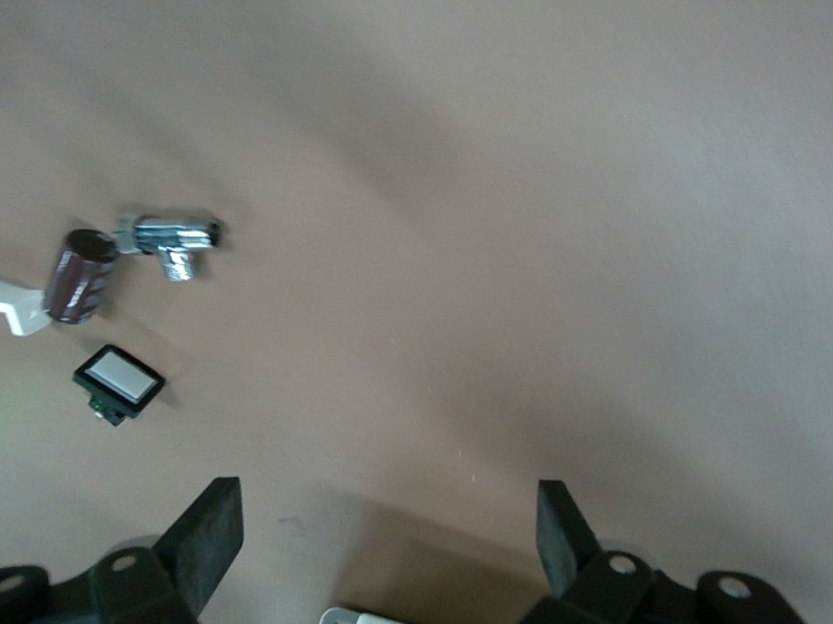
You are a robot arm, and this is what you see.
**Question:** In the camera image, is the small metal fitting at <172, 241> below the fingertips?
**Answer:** no

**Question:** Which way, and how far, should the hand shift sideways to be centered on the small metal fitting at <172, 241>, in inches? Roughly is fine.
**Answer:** left by 5in

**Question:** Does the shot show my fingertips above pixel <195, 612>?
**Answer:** yes

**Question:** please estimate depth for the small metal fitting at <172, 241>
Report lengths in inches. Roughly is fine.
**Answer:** 11in

